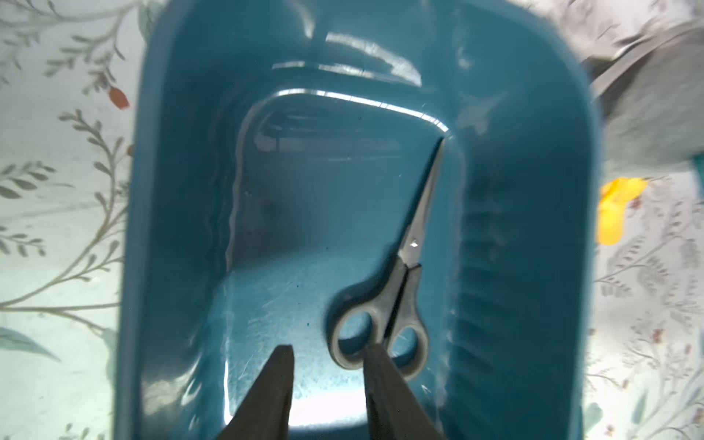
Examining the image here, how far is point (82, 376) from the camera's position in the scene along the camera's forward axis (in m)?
0.113

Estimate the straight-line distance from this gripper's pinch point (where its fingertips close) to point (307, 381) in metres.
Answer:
0.054

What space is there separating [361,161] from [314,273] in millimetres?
62

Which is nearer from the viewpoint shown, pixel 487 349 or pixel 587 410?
pixel 487 349

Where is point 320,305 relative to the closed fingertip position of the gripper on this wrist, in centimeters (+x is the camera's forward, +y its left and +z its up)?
(3.8, 1.0, 0.6)

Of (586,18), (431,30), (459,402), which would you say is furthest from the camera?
(586,18)

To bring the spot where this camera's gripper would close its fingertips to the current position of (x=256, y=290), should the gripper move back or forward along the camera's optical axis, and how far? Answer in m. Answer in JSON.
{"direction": "forward", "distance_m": 0.031}

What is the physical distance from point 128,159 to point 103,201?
21 millimetres

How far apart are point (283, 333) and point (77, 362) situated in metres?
0.093

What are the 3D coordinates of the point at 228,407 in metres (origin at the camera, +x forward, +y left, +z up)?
(0.127, 0.056, -0.091)

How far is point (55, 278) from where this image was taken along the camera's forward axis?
11.0 cm

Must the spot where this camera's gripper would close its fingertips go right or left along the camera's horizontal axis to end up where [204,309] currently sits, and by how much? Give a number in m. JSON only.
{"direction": "left", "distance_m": 0.064}

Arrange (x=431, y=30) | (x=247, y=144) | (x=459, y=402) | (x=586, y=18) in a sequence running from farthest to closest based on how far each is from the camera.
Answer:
(x=586, y=18) > (x=459, y=402) > (x=247, y=144) > (x=431, y=30)

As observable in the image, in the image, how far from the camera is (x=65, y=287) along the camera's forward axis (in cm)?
11.1

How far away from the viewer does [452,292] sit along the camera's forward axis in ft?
0.492

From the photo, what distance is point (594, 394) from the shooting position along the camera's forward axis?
0.184m

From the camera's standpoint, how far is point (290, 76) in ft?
0.395

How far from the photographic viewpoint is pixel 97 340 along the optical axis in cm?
11.4

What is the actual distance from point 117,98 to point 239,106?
0.053m

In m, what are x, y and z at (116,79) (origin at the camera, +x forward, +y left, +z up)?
(0.111, 0.101, 0.059)

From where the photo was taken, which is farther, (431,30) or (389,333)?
(389,333)

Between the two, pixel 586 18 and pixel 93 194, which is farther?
pixel 586 18

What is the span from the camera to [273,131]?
0.409 feet

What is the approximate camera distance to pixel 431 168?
0.467 ft

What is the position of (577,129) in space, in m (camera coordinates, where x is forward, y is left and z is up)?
(0.099, -0.096, 0.033)

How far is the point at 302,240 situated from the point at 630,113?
0.170 metres

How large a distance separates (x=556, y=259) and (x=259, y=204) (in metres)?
0.138
